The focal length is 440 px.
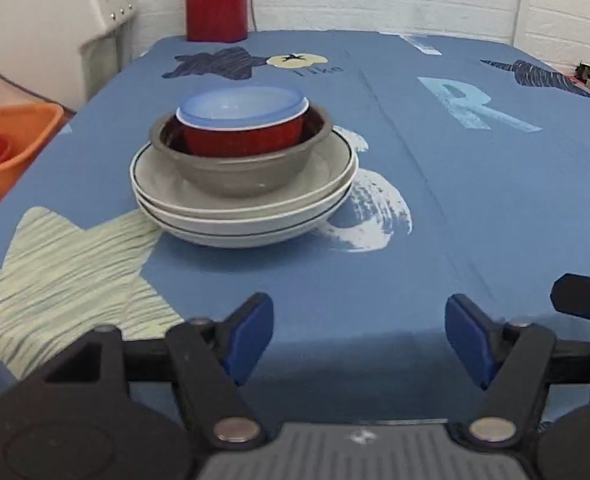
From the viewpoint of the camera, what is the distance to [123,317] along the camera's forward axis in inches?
10.52

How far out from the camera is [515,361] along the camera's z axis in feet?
0.255

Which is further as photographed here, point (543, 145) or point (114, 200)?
point (543, 145)

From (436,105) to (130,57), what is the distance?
774 mm

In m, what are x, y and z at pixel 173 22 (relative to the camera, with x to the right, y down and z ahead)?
(-0.305, -0.498, 0.916)

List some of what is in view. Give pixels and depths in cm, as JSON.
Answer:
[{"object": "table", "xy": [412, 182], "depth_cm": 39.2}, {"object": "grey metal bowl", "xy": [242, 164], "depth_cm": 29.6}, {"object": "white appliance", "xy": [37, 12], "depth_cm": 65.7}, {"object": "light blue plastic bowl", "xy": [244, 107], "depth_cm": 32.3}]

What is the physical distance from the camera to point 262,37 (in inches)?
34.50

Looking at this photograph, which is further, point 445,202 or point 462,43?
point 462,43

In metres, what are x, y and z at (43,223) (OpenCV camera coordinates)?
(-0.227, -0.009, 0.345)

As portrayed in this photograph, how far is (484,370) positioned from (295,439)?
58 millimetres

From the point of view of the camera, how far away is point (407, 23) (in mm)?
941

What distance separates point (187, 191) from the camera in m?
0.321

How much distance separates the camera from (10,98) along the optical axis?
75.8 centimetres

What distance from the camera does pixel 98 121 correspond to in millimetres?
514

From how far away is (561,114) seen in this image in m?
0.547

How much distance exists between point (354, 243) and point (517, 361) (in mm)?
247

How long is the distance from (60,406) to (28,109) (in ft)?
3.004

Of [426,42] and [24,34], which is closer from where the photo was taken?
[24,34]
